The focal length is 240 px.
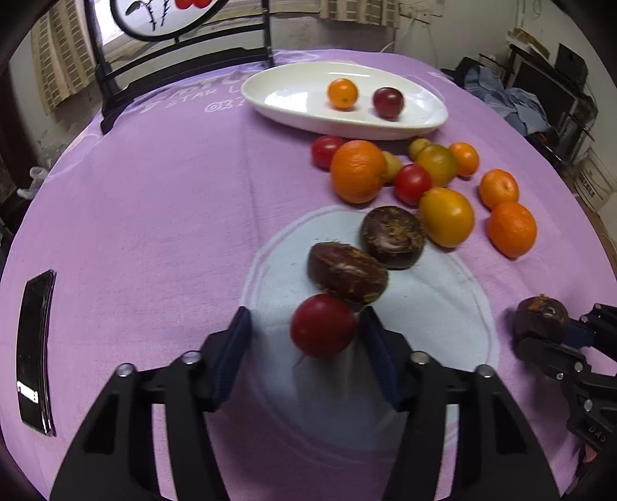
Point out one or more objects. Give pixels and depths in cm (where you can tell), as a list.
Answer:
- small orange fruit (342, 93): 21.6 cm
- red tomato (323, 325): 9.8 cm
- purple tablecloth (154, 216): 16.1 cm
- black phone (34, 350)
- white oval plate (293, 98): 25.8 cm

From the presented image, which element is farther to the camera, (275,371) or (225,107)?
(225,107)

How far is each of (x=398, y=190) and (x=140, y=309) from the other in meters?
0.20

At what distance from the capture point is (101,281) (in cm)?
13.0

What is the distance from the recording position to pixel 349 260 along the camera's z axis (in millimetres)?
109

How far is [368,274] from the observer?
10.6 cm

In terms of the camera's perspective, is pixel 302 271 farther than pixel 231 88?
No

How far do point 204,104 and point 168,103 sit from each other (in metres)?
0.09

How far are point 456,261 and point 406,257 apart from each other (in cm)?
4.9

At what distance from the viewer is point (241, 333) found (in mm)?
100

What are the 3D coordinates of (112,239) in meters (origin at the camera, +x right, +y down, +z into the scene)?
(-0.161, -0.012, 0.150)

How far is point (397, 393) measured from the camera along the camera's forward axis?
6.2 centimetres

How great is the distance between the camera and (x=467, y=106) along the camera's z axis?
0.29 m

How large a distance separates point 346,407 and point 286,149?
202mm

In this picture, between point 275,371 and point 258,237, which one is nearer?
point 275,371

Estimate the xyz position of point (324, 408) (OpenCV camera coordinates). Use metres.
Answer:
(0.009, 0.075, 0.097)

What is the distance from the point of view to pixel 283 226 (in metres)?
0.15

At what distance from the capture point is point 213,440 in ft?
0.28
